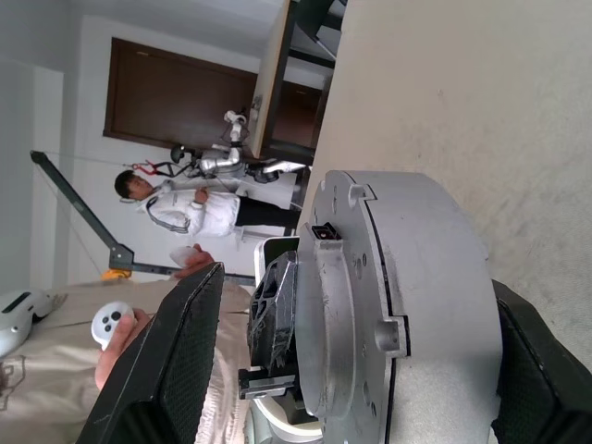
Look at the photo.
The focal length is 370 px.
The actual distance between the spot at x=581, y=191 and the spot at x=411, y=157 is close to 198 millimeters.
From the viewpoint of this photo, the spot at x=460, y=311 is 71 millimeters away.
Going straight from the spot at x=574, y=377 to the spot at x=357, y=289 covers 42 millimeters.
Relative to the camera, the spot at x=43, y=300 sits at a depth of 715 millimeters.
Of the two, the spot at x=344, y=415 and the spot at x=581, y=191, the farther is the spot at x=581, y=191.
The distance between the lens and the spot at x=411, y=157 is 396 millimeters.
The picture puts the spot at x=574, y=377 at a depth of 65 millimeters.
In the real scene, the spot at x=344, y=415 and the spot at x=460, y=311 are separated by 39 millimeters, point to point.
